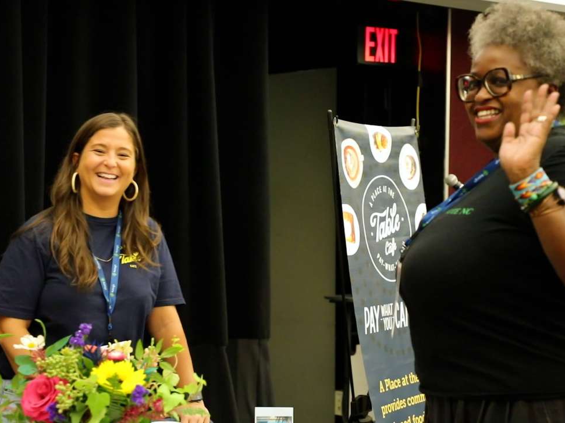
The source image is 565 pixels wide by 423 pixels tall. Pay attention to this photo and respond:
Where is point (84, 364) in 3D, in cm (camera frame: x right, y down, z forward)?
(-39, 30, 173)

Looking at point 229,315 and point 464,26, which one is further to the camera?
point 464,26

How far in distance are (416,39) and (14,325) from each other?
2.60 metres

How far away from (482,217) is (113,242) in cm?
136

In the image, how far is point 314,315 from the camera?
476 centimetres

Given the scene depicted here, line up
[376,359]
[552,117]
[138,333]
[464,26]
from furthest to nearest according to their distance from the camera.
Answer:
1. [464,26]
2. [376,359]
3. [138,333]
4. [552,117]

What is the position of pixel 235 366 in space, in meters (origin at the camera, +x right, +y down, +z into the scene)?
(-0.19, 0.62, 3.49)

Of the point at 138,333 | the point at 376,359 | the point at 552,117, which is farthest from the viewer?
the point at 376,359

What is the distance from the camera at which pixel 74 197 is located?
8.34 ft

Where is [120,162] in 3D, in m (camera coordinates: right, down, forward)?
(-0.47, -0.14, 2.56)

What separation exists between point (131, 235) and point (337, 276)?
85.8 inches

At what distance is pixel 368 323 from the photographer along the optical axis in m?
3.31

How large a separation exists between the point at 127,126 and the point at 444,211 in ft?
4.36

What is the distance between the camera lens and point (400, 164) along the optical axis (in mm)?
3645

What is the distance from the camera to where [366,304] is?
3332 millimetres

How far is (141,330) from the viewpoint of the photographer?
2553 mm

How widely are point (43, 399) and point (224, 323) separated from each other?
170cm

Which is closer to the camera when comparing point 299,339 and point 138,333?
point 138,333

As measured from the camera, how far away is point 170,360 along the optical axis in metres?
2.61

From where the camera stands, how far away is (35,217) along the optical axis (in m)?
2.52

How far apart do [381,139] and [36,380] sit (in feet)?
7.13

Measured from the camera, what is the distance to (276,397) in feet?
15.8

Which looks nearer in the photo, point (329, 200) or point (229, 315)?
point (229, 315)
